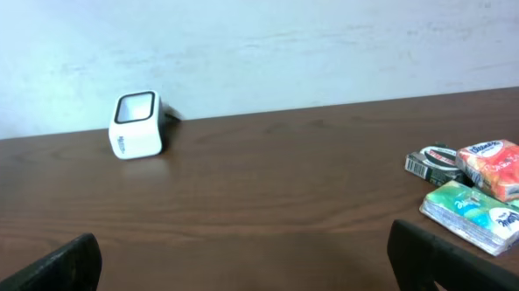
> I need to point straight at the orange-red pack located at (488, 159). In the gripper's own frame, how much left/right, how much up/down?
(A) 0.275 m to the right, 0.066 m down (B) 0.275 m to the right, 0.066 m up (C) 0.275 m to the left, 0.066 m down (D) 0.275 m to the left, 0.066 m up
A
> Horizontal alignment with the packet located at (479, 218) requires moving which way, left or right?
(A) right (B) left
A
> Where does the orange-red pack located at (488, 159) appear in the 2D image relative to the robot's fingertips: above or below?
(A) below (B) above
B
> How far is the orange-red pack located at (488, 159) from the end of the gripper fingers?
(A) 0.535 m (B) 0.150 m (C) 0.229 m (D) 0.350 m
D
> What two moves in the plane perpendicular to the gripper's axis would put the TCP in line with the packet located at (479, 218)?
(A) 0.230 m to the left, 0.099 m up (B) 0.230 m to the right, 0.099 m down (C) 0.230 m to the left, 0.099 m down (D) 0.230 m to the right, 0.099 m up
B
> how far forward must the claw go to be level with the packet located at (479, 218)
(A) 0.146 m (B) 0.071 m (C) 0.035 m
A
